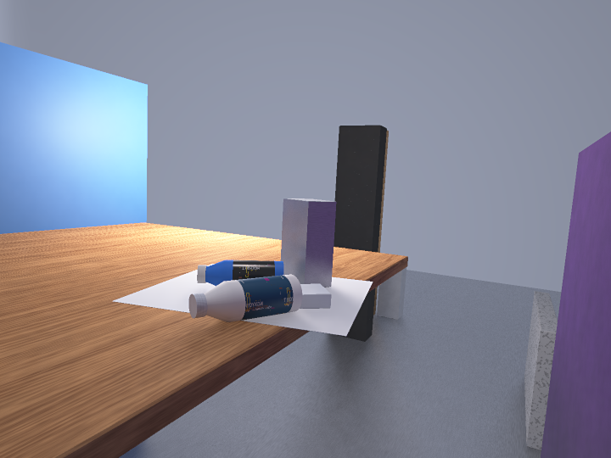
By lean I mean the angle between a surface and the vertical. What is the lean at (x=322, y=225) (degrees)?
0

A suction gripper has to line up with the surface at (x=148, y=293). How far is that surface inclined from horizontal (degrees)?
0

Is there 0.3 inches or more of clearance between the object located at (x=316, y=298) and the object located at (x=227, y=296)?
yep

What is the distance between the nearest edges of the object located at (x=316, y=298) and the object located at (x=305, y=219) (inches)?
1.5

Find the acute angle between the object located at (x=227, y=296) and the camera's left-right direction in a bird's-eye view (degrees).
34

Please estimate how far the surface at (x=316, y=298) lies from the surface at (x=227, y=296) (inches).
5.9

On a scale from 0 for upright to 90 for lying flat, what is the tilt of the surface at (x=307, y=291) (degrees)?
88

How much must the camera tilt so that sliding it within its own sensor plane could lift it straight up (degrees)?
7

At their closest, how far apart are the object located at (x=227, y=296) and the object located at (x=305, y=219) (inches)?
3.8

